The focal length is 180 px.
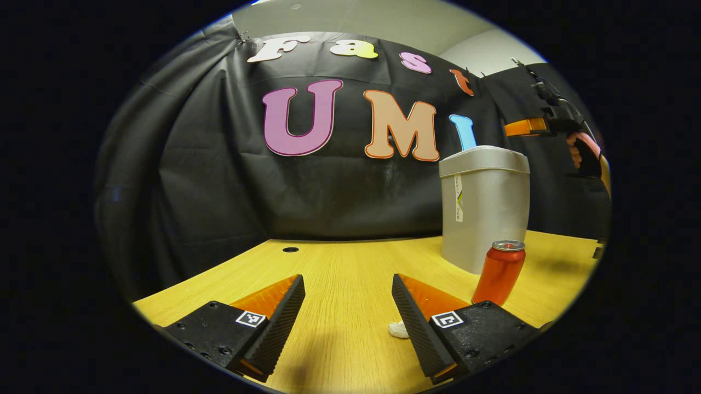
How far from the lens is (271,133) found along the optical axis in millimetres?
514

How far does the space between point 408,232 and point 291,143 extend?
21.68 inches

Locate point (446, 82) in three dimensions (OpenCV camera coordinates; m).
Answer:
(0.504, -0.689, 0.585)

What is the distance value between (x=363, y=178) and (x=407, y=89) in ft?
1.645

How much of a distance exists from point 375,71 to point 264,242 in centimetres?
91.8

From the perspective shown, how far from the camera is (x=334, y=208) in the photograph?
58.7 centimetres

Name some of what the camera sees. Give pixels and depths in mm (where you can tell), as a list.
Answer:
- pop can (500,272)
- bin (484,208): 267 mm
- crumpled paper (398,329): 147 mm
- table (351,263): 411 mm

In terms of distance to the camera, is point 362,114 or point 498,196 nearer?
point 498,196

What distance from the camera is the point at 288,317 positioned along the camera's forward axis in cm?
8.8

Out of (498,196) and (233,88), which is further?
(233,88)

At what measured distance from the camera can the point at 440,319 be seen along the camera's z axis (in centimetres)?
6.2

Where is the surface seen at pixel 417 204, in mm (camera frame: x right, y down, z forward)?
(252, 12, 606)

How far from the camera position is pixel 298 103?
0.503 metres

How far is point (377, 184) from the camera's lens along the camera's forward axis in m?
0.586

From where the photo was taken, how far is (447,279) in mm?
275

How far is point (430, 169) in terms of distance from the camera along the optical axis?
60.3 cm

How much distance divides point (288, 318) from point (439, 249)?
50.4cm

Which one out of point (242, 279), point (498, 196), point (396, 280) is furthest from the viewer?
point (242, 279)
